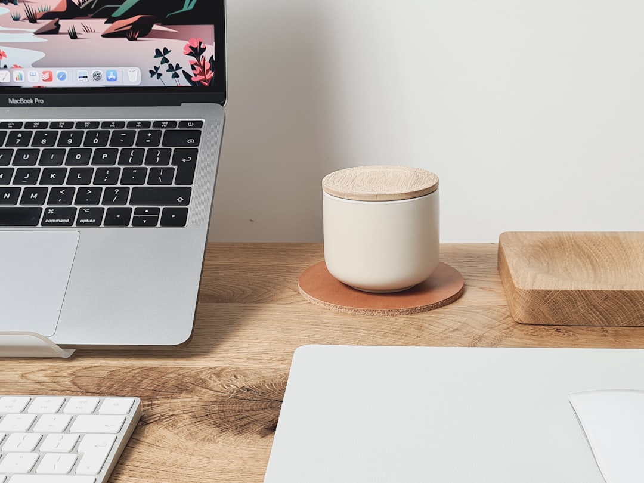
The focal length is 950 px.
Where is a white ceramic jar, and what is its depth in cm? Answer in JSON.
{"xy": [381, 226], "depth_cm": 62.3}
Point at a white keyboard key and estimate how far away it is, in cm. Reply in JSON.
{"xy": [97, 424], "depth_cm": 50.9}
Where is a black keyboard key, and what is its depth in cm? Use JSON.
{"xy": [160, 195], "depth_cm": 65.6}
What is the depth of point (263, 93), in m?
0.80
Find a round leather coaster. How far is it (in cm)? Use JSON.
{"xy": [380, 303], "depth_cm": 64.2}
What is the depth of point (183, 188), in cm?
65.7
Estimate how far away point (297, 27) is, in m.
0.78
